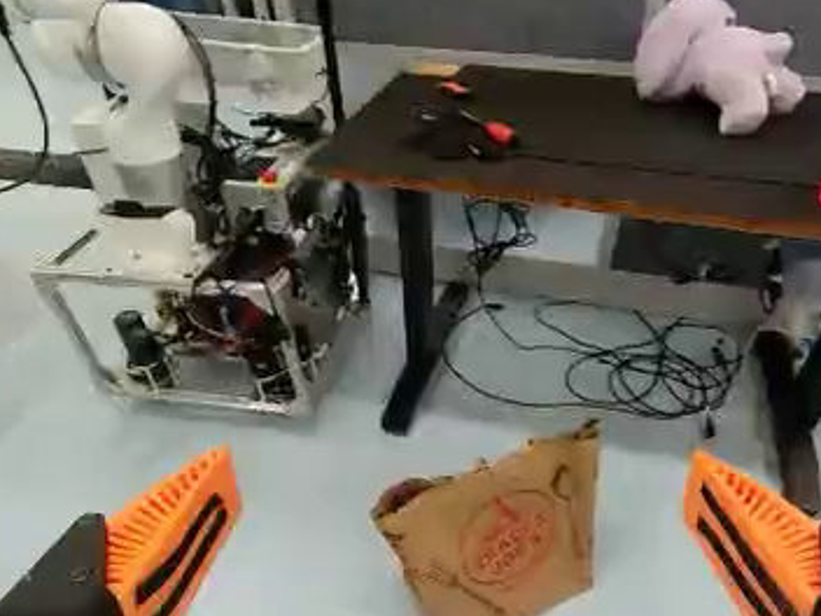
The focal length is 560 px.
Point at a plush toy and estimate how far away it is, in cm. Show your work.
Pixel: (698, 50)
Edge pixels: (646, 26), (789, 109)
Span in pixels = √((789 − 646)² + (109 − 26)²) = 165 px
Real span ≈ 30.2 cm
Depth = focal length × real span / span in pixels = 560 × 30.2 / 165 = 102.5 cm
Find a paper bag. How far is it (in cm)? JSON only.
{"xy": [490, 544], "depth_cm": 89.0}
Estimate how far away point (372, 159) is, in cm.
89.2
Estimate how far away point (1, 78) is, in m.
3.37
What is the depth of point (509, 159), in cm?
89.6
